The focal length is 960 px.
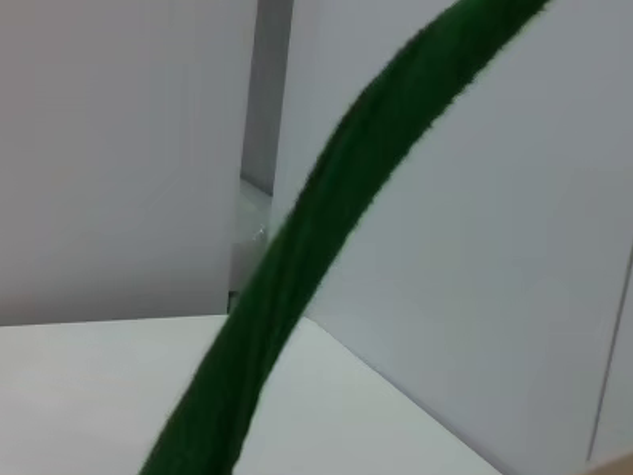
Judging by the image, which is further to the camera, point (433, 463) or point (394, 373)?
point (394, 373)

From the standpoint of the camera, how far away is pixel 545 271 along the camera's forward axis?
0.56 metres

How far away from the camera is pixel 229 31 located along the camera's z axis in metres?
0.79

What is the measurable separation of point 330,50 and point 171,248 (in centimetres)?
21.2

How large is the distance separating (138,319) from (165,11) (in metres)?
0.24

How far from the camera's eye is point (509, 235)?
0.59m

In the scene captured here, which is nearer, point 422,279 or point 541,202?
point 541,202

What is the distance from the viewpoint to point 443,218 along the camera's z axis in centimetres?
65.0

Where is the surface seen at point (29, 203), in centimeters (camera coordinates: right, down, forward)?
(-22.2, -2.6, 73.6)

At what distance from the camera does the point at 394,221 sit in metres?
0.70

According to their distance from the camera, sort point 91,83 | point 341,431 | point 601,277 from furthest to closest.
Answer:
point 91,83, point 341,431, point 601,277

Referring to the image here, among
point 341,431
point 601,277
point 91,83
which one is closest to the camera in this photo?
point 601,277

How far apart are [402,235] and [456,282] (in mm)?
70

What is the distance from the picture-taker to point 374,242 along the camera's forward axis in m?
0.73

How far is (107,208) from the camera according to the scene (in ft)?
2.54

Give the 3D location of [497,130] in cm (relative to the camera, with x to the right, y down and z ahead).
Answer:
(11.0, -6.5, 59.8)

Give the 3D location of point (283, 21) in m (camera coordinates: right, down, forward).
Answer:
(-0.028, -0.184, 0.829)

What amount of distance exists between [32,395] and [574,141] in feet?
1.20

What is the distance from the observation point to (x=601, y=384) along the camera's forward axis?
1.724 ft

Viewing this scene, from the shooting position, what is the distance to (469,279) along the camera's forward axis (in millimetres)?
627

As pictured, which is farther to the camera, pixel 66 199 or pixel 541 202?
pixel 66 199

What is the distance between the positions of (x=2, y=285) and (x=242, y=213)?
0.22m

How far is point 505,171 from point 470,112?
5.2 cm
